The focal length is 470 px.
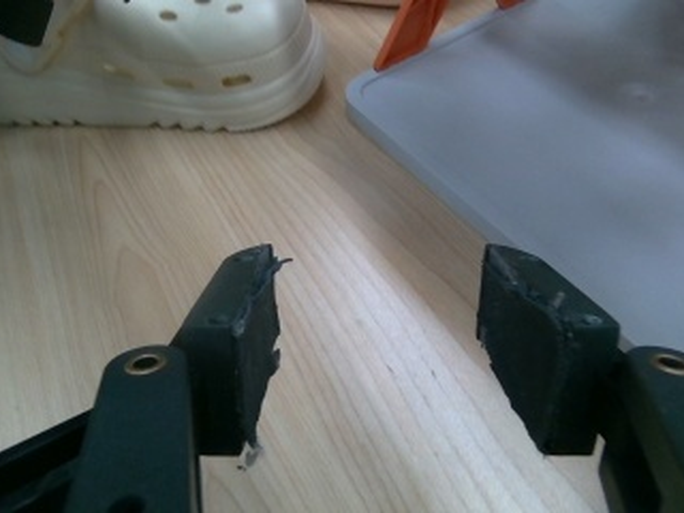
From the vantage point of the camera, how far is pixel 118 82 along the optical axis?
0.274 m

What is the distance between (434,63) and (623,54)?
0.114 meters

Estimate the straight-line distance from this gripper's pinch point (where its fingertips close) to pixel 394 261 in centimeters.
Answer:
11.1

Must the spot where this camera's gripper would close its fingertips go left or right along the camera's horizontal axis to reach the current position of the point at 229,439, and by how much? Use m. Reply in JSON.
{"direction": "left", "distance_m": 0.027}

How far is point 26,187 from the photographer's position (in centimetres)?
27.8

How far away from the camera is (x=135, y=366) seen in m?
0.068

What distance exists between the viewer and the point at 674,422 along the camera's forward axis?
0.185 feet

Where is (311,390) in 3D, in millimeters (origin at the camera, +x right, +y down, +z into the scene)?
(-13, 55, 190)

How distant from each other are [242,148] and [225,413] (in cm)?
22.8

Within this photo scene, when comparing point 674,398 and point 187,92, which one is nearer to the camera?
point 674,398

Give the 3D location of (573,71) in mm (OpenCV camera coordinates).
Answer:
(140, -111, 278)

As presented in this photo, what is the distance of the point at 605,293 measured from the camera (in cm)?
19.2

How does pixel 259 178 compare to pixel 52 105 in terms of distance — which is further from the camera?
pixel 52 105

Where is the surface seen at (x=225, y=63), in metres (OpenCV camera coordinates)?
(-0.064, -0.106, 0.253)

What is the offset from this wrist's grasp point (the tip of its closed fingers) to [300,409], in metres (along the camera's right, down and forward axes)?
(-0.025, 0.055, 0.074)

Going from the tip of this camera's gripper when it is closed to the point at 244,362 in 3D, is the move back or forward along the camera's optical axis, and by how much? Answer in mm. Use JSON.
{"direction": "back", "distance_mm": 38}

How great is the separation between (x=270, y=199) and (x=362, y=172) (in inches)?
2.08

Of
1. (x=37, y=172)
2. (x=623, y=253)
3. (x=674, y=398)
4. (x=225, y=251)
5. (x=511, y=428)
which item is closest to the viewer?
(x=674, y=398)

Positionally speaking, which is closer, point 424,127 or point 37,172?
point 424,127

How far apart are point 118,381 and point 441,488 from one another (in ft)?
0.452

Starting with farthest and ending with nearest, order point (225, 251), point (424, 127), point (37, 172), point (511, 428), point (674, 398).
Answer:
point (37, 172) → point (424, 127) → point (225, 251) → point (511, 428) → point (674, 398)

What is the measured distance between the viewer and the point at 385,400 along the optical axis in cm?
18.5

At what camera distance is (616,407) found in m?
0.070

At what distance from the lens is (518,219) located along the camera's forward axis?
22.0 cm

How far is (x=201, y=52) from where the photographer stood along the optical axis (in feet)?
0.823

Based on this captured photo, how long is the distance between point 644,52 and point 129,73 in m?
0.310

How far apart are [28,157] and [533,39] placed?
0.333m
